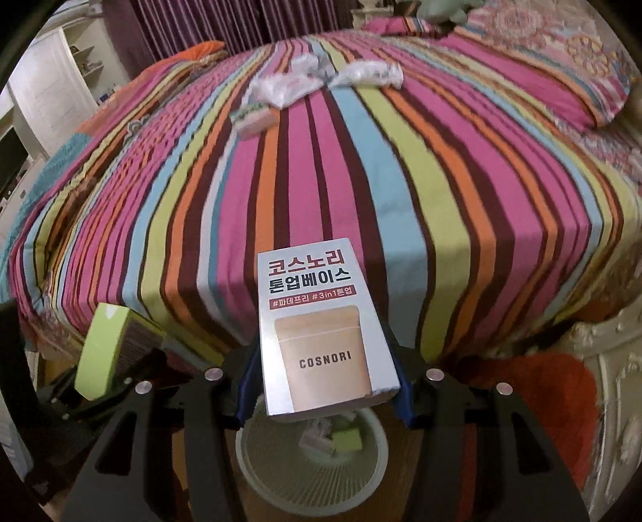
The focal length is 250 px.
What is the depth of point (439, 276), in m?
0.17
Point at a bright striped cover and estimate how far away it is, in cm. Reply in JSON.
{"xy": [482, 225], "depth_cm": 16.0}
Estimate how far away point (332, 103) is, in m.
0.28
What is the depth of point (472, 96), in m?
0.26
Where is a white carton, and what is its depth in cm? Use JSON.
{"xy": [326, 357], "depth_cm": 8.4}
